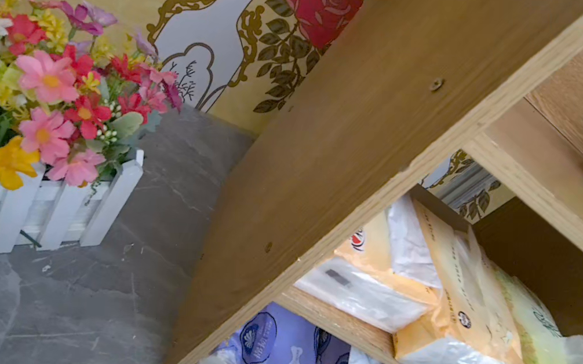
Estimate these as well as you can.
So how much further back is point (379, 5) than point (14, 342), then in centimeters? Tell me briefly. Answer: Roughly 5.7 centimetres.
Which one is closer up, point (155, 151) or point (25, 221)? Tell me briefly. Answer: The closer one is point (25, 221).
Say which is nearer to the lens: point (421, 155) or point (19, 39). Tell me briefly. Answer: Point (421, 155) is nearer the lens.
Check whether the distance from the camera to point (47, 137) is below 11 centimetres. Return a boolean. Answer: false
